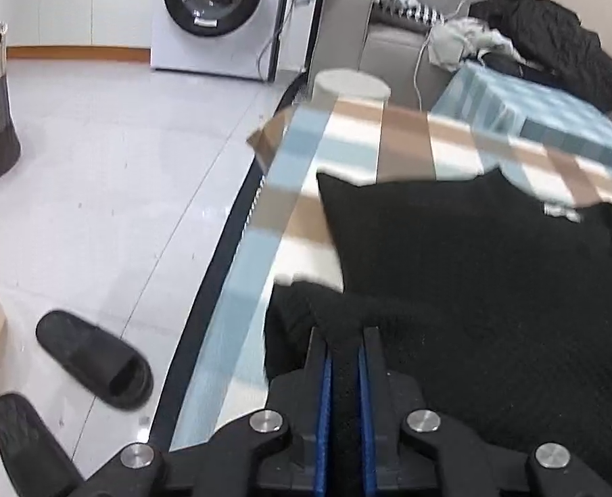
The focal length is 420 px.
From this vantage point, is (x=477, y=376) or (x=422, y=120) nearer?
(x=477, y=376)

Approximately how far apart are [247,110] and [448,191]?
5.277 feet

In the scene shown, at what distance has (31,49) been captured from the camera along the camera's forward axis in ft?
7.443

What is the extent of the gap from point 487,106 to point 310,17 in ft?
3.491

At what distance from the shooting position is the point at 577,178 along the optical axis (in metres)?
0.587

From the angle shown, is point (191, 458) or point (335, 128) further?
point (335, 128)

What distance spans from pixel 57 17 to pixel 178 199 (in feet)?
6.901

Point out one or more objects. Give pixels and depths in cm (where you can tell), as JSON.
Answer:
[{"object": "shirt", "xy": [525, 280]}, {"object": "checked table", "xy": [409, 137], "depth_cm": 56.7}, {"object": "neck label", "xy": [561, 211]}]

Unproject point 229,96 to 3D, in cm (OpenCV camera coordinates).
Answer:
(-39.3, -75.8, 199.0)

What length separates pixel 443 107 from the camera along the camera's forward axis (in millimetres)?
1739

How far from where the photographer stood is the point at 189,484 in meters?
0.067

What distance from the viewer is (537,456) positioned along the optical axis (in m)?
0.063

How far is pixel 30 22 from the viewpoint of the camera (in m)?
2.184

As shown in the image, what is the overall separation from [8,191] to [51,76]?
127.2 centimetres

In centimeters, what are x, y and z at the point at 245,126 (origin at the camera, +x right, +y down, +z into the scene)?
(-26.6, -51.8, 173.7)

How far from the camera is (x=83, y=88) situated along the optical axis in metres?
1.906

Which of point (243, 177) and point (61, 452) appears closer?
point (61, 452)

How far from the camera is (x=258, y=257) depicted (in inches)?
13.20
